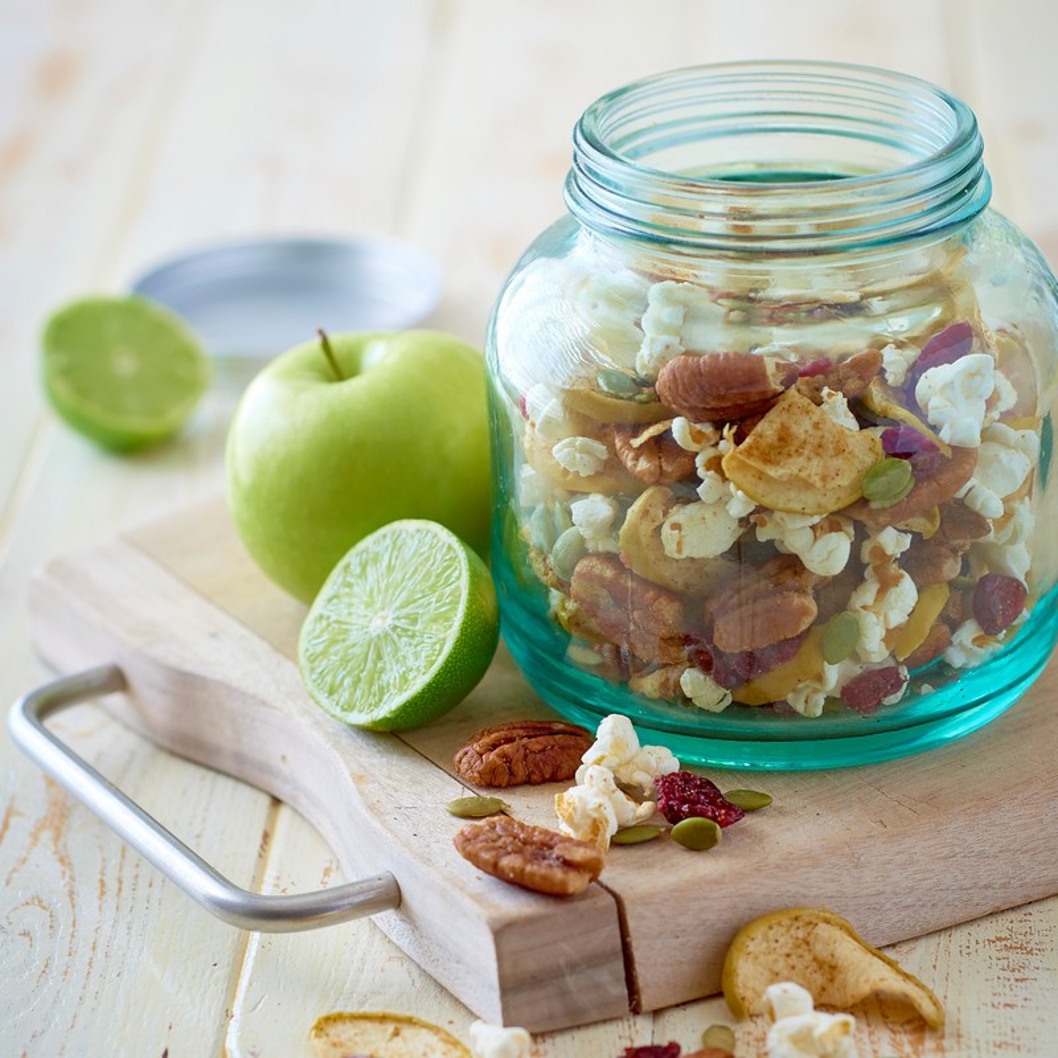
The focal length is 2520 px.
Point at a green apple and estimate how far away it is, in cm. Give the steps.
Pixel: (356, 450)
Opposite edges: (234, 519), (483, 378)
Span in pixels = √((483 - 234)² + (519 - 378)²) = 286 px
Actual span ≈ 7.6 cm
Distance = focal length × actual span / span in pixels = 2520 × 7.6 / 286 = 67.0 cm
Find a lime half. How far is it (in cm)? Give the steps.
Pixel: (401, 628)
Opposite edges: (335, 716), (462, 541)
Span in pixels = √((462 - 335)² + (716 - 541)²) = 216 px
Actual span ≈ 5.4 cm
Distance = focal length × actual span / span in pixels = 2520 × 5.4 / 216 = 63.0 cm
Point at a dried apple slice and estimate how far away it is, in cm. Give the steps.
Pixel: (817, 966)
Opposite edges: (728, 950), (934, 995)
Span in pixels = √((934 - 728)² + (995 - 950)²) = 211 px
Actual span ≈ 4.7 cm
Distance = focal length × actual span / span in pixels = 2520 × 4.7 / 211 = 56.1 cm
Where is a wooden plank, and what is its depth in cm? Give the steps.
Pixel: (328, 782)
Opposite edges: (64, 560), (609, 1015)
Span in pixels = √((609 - 64)² + (1015 - 560)²) = 710 px
Actual span ≈ 17.7 cm
Distance = focal length × actual span / span in pixels = 2520 × 17.7 / 710 = 62.8 cm
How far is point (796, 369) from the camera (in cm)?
57.1
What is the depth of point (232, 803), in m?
0.659
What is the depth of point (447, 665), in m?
0.614
